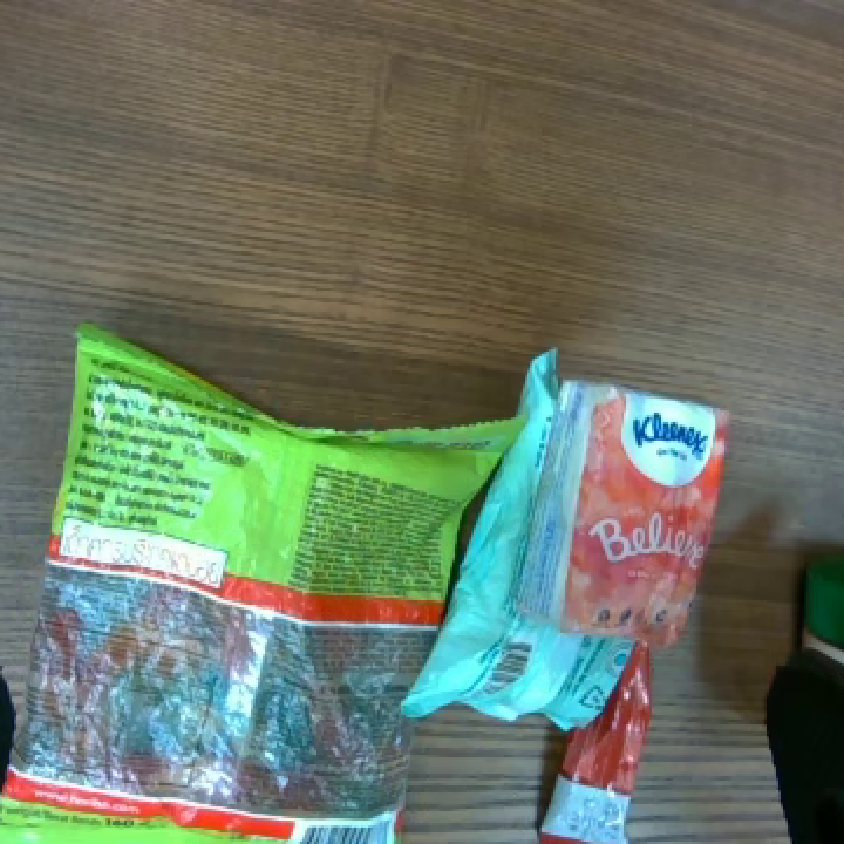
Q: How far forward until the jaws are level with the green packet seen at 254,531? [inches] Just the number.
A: 5
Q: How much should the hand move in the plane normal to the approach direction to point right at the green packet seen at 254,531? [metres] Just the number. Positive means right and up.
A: -0.04, -0.06
